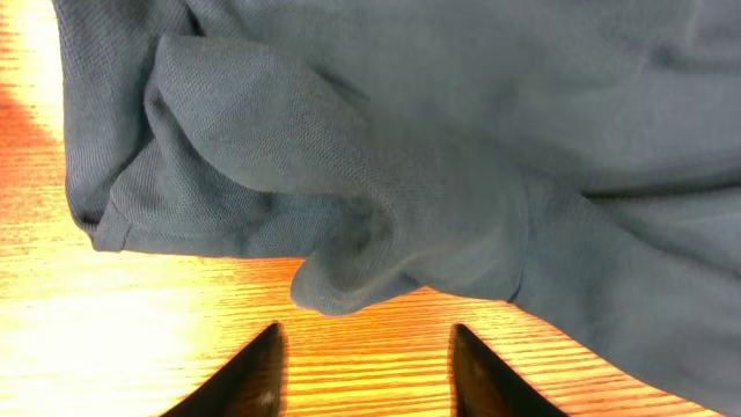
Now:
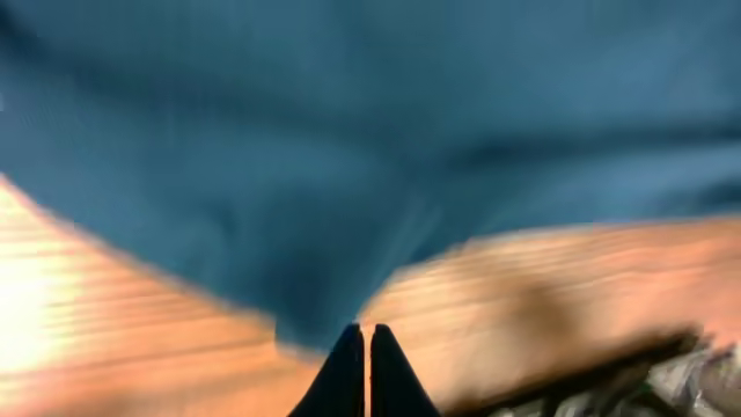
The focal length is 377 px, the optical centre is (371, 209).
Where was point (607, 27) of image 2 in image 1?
[698, 224]
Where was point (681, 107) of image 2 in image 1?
out of view
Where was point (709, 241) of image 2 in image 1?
out of view
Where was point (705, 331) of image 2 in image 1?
out of view
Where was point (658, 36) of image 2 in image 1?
out of view
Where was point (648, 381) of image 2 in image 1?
out of view
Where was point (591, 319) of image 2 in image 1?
out of view
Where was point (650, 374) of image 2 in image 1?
out of view
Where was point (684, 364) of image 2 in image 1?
out of view
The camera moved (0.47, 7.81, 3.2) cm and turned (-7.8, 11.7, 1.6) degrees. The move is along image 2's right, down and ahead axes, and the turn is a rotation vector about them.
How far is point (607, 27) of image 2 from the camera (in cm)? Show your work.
Same point in image 1: (698, 224)
Lens distortion: small
With the camera's turn undone = (698, 224) rotated by (7.8, -11.7, -1.6) degrees = (583, 167)
Disparity in y = 167 - 27 = 140 px
Pixels from centre = 167 - 209 = -42 px
Depth = (focal length * move down - pixels from centre * move ahead) / disparity = (377 * 7.81 - (-42) * 3.2) / 140 = (2944.37 - (-134.4)) / 140 = 3078.77 / 140 = 22.0 cm
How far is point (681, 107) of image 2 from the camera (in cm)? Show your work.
Same point in image 1: out of view, so can't triangulate
Depth ~ 26.7 cm
